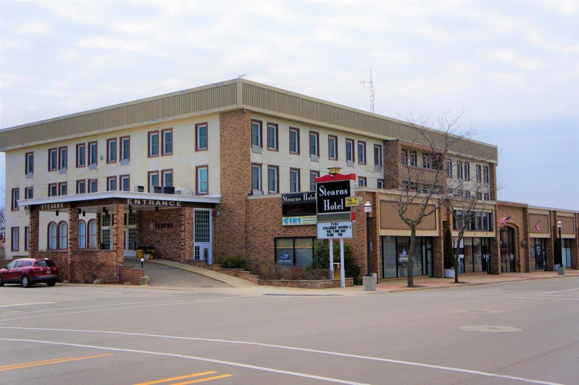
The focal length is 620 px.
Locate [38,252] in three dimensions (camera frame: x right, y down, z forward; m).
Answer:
(-16.30, 3.90, 40.09)

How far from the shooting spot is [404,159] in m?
53.1

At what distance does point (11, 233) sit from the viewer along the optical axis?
54.2m

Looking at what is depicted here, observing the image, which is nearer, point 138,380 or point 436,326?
point 138,380

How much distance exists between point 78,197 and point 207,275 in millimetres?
9354

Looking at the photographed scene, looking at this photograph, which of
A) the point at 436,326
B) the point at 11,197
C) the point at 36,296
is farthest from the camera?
the point at 11,197

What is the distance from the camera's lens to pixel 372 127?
5056cm

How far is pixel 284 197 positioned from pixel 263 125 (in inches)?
260

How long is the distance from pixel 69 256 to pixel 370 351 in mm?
30464

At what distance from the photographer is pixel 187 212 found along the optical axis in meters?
39.0

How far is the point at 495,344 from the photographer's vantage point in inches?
469

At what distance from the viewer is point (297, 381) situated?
872cm

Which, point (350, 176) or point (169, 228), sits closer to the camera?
point (350, 176)

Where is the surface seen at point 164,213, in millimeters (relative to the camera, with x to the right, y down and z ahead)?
(-8198, 1399, 40656)

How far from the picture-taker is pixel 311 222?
36250 millimetres

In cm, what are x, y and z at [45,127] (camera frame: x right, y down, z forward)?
(-2082, -551, 5262)

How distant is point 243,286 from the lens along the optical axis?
108 ft

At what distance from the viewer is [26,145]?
53844 mm

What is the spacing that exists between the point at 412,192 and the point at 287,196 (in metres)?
8.04

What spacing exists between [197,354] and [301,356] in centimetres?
191

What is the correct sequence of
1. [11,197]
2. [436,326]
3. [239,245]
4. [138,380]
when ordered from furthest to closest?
[11,197] → [239,245] → [436,326] → [138,380]

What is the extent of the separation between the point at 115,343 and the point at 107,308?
986 cm

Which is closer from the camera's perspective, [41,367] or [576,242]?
[41,367]
